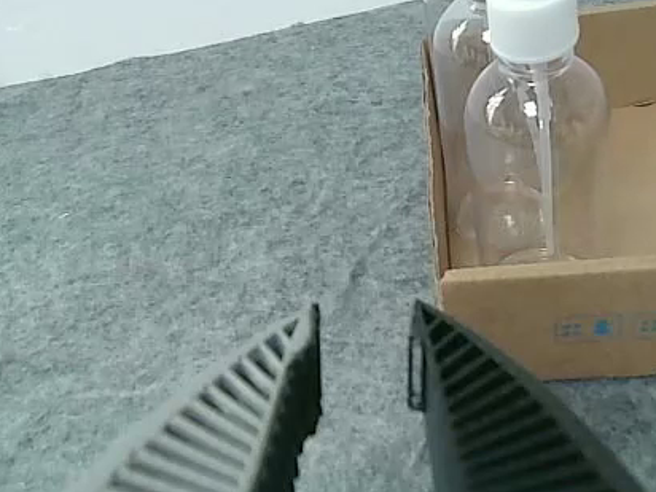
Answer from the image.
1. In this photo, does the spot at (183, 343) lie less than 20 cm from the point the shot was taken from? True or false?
False
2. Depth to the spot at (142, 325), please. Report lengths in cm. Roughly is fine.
33 cm
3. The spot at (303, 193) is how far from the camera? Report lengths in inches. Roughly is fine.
15 in
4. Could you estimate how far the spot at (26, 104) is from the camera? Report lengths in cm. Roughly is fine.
48 cm
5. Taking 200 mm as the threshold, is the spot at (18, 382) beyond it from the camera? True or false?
True
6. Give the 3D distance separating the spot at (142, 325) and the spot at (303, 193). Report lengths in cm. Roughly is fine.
10 cm
